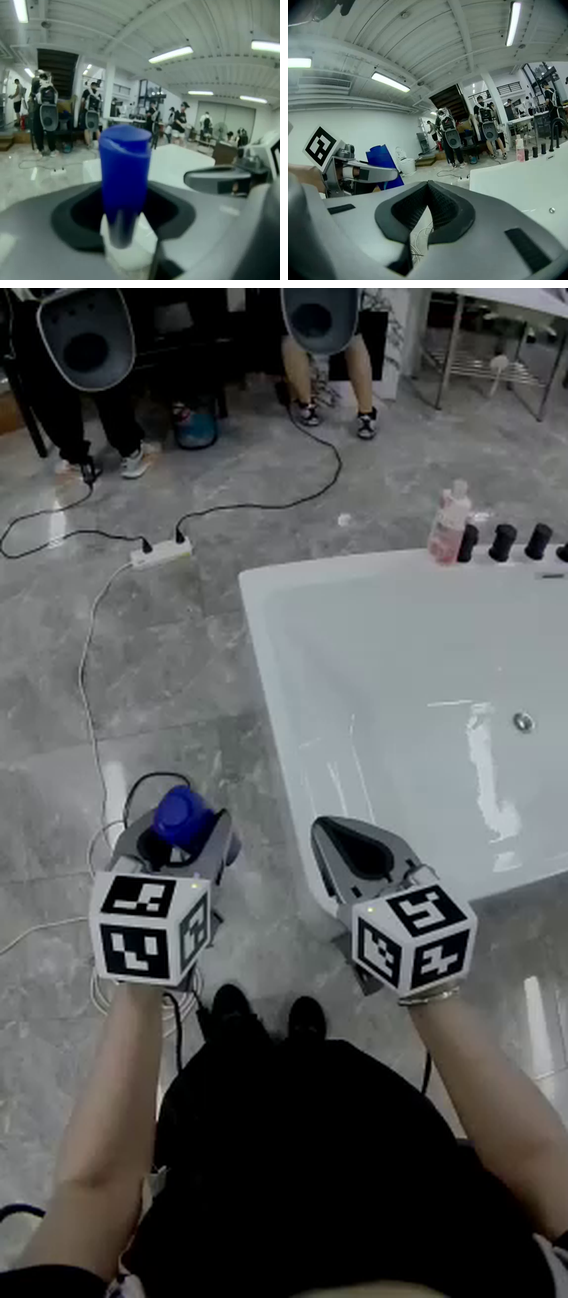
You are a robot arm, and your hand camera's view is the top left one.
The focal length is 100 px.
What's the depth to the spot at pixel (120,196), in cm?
I'd say 6.4 cm.
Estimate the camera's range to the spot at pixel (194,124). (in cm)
Maybe 550.0 cm.
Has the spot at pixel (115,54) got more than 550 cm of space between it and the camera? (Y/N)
N
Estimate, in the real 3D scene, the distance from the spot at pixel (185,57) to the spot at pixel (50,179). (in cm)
That's roughly 395.0 cm.
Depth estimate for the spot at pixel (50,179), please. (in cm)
It's about 89.6 cm away.
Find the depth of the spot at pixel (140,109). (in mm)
It's 5003 mm away.
